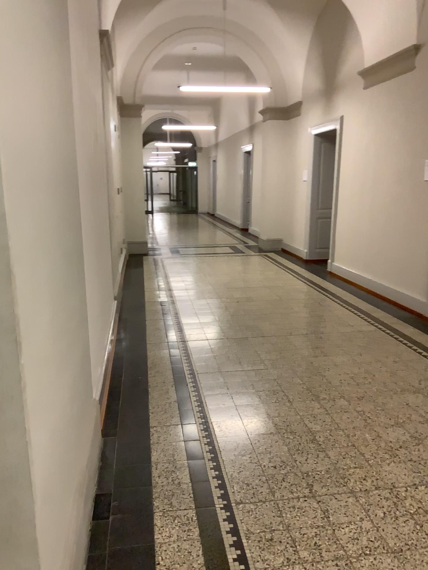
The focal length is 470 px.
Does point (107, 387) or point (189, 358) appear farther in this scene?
point (189, 358)

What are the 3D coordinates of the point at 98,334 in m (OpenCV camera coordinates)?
(-0.74, 0.36, 3.06)

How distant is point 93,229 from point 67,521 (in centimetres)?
191

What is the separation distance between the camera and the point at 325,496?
2350mm

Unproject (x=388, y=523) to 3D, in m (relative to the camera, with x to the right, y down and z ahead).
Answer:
(0.80, 1.13, 2.17)

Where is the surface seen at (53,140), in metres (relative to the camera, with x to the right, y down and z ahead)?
(-0.58, -0.51, 1.73)

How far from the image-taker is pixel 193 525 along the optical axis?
2.16 metres

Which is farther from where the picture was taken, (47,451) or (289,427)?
(289,427)

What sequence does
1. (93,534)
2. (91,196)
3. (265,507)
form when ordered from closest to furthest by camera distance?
(93,534), (265,507), (91,196)

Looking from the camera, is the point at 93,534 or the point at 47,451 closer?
the point at 47,451

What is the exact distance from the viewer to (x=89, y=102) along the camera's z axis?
2961 mm

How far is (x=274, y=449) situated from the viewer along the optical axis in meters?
2.75

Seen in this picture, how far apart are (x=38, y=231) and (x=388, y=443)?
2379 mm

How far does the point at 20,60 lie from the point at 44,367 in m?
0.89

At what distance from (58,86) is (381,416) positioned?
2716mm

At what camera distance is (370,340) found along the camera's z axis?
15.0 feet

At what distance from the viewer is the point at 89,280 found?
2.84 metres

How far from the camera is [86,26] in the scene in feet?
9.37

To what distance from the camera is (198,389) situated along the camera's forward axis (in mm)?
3543

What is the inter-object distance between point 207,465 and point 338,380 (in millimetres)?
1509

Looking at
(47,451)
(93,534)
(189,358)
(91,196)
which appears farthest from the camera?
(189,358)

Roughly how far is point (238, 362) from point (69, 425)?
89.9 inches

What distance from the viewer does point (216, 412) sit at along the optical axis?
321cm
